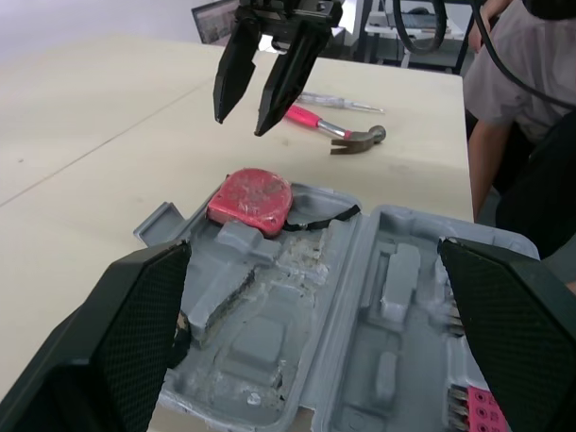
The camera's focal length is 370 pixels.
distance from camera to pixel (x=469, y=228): 28.2 centimeters
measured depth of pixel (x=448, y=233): 28.5 centimeters
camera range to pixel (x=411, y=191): 35.7 centimeters
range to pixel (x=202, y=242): 27.7 centimeters
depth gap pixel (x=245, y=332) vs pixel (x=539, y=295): 15.5 centimeters
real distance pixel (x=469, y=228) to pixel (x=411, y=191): 8.5 centimeters
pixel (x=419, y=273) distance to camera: 25.3 centimeters
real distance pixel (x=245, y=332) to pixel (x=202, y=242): 8.5 centimeters
